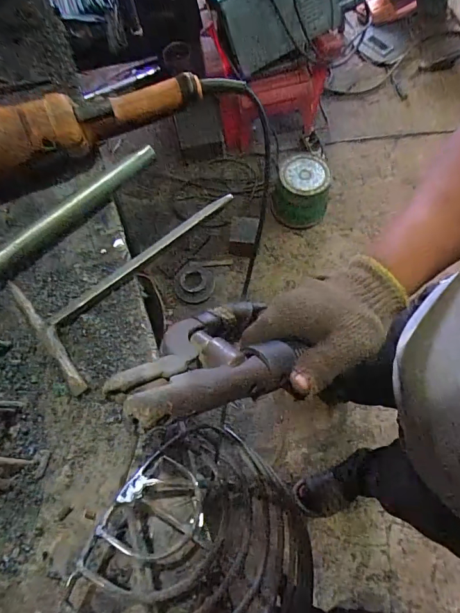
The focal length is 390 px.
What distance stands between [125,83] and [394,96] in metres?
1.118

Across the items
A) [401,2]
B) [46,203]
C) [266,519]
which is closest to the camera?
[266,519]

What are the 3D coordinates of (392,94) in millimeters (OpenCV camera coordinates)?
(696, -910, 1672)

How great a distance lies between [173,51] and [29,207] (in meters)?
1.219

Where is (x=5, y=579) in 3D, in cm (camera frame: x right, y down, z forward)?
(-16.4, 19.9, 28.4)

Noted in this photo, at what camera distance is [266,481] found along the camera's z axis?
0.314 meters

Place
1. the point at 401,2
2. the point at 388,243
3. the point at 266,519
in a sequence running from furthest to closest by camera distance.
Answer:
the point at 401,2, the point at 388,243, the point at 266,519

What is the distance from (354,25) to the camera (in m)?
1.710

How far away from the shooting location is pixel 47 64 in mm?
457

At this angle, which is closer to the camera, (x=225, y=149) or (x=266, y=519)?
(x=266, y=519)

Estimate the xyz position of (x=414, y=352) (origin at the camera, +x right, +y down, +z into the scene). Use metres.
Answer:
(0.160, 0.040, 0.338)

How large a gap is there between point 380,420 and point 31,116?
113.3 centimetres

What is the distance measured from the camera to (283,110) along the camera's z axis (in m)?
1.445

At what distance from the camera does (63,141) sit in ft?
1.245

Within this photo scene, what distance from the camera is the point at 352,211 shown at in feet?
4.727

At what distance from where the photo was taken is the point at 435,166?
1505 millimetres

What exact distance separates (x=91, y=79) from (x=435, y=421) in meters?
1.712

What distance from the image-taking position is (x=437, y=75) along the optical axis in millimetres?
1633

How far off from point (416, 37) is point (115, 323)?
2102 mm

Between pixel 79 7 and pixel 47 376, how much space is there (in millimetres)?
1285

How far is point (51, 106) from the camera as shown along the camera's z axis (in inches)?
14.34

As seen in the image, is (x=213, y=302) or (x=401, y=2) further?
(x=401, y=2)
